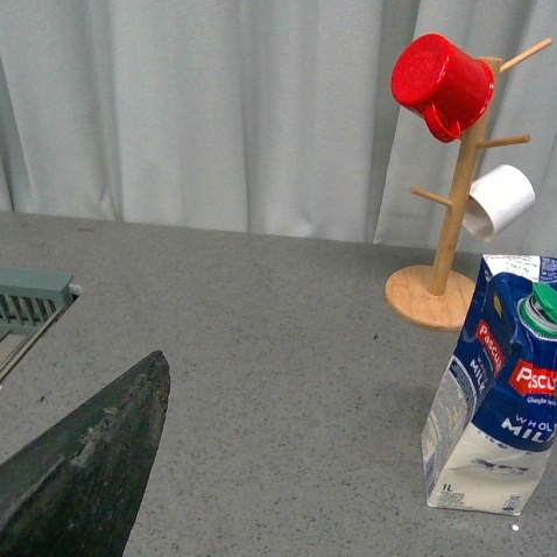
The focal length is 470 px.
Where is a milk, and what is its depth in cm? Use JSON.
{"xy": [508, 387], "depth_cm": 27.6}
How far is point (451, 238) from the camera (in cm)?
54.8
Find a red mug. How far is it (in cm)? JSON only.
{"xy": [438, 83], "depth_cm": 40.1}
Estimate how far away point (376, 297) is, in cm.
60.5
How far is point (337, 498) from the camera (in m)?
0.372
